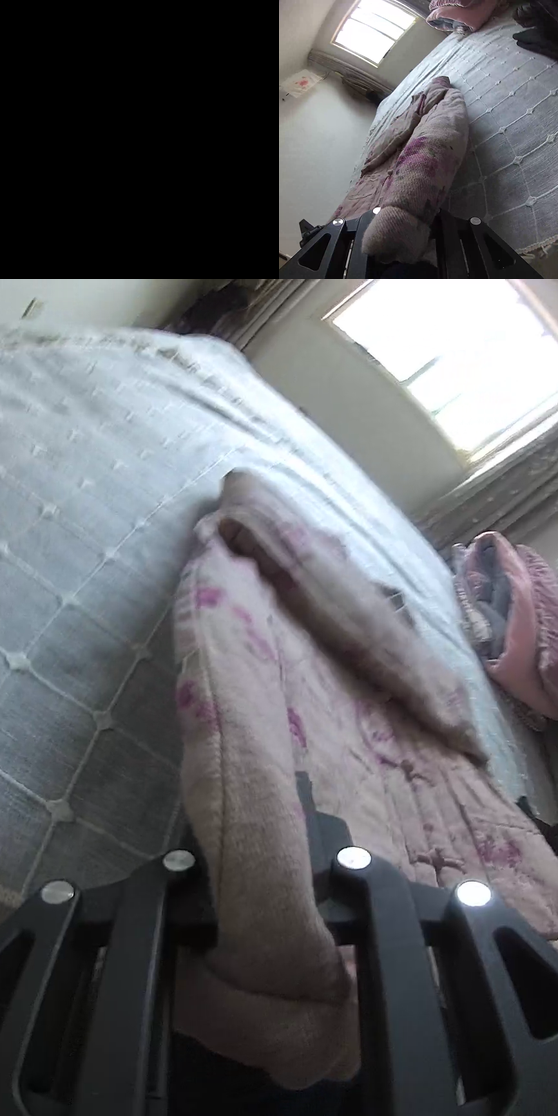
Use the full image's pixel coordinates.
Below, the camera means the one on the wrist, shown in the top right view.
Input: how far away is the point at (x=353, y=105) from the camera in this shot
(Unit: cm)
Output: 235.4 centimetres
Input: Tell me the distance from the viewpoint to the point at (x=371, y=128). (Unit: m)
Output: 1.394 metres
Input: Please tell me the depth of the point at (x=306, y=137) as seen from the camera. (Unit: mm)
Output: 1397 millimetres
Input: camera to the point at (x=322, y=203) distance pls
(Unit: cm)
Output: 116.6 centimetres
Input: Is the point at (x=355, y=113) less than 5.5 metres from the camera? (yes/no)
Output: yes
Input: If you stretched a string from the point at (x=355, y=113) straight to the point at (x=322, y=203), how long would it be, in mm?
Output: 1738 millimetres
